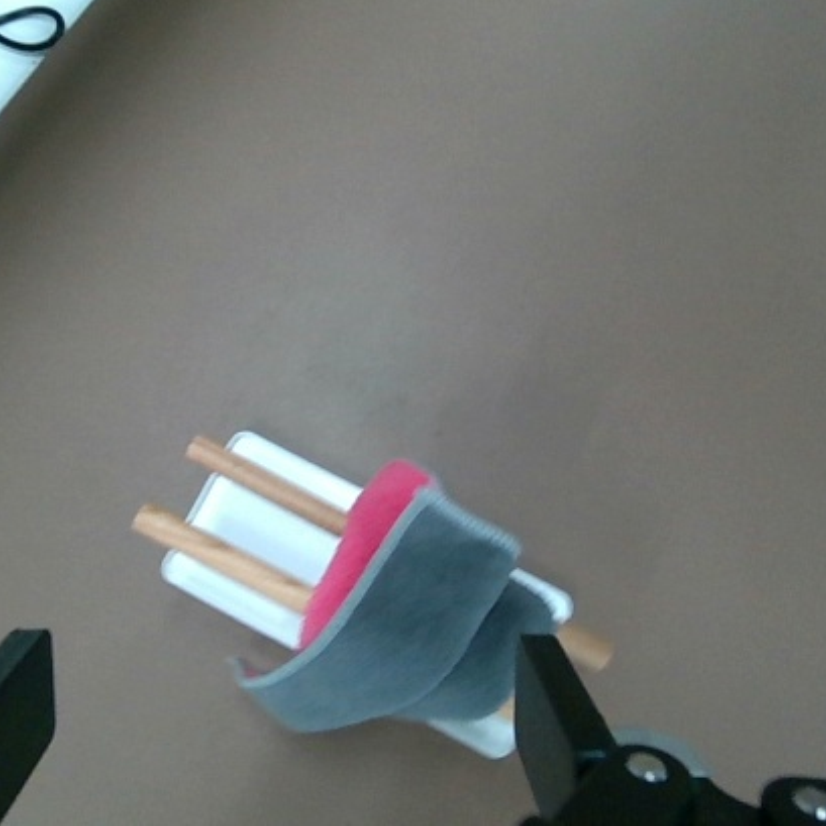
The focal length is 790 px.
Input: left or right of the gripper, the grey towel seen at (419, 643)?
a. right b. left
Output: a
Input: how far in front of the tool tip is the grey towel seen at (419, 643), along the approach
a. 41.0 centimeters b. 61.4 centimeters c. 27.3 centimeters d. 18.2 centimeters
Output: d
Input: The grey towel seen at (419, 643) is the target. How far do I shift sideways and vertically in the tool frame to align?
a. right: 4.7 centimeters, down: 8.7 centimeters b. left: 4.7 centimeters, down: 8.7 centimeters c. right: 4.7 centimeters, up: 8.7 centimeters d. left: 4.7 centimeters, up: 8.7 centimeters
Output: a
